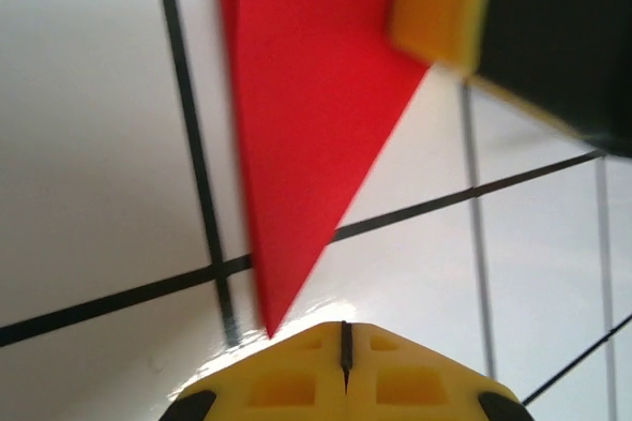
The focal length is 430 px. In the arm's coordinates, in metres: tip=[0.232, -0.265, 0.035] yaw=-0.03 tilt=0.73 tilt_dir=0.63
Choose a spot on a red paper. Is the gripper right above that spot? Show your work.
Red paper: pixel (322, 88)
Spot straight below the gripper: (285, 309)
Offset right in the image ≈ 0.012 m
Offset up in the image ≈ 0.062 m
Image right, in the arm's axes = (cos(yaw), sin(yaw)) = (cos(-0.03), sin(-0.03)) = (1.000, -0.030)
Image up, in the arm's axes = (-sin(yaw), cos(yaw)) = (0.030, 1.000)
Move = offset right × image right + offset up × image up = 0.012 × (1.000, -0.030) + 0.062 × (0.030, 1.000) = (0.014, 0.062) m
Target = tip + move = (0.232, -0.265) + (0.014, 0.062) = (0.246, -0.203) m
Distance to move = √(0.014² + 0.062²) = 0.064 m
Lined up (within 0.02 m)? 0.064 ≥ 0.02, so no
